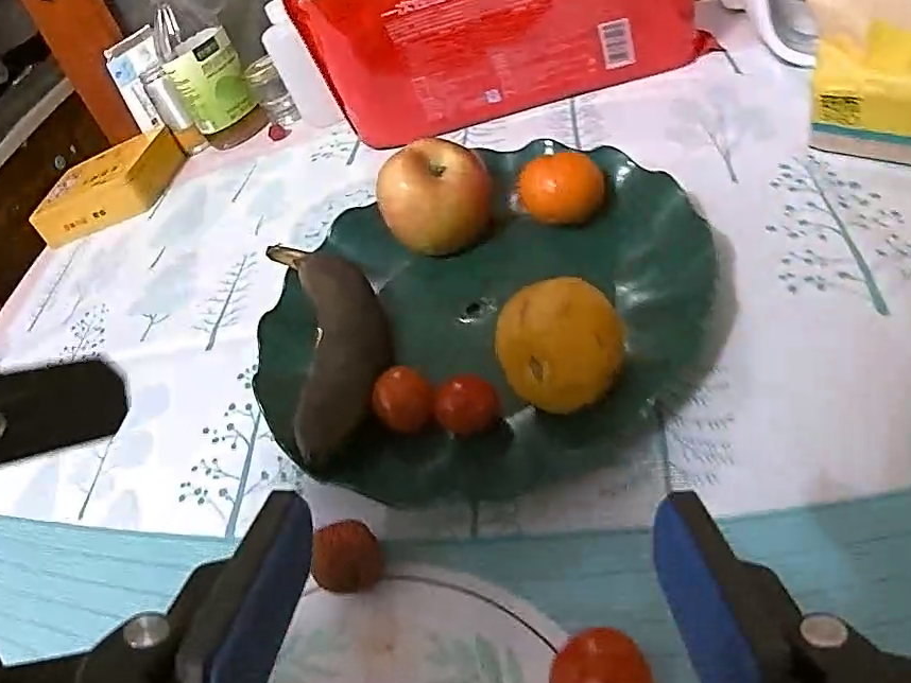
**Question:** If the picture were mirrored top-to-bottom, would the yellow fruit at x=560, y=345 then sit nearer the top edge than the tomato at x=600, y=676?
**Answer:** no

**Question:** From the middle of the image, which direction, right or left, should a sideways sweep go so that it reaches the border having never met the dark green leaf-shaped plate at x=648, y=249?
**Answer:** left

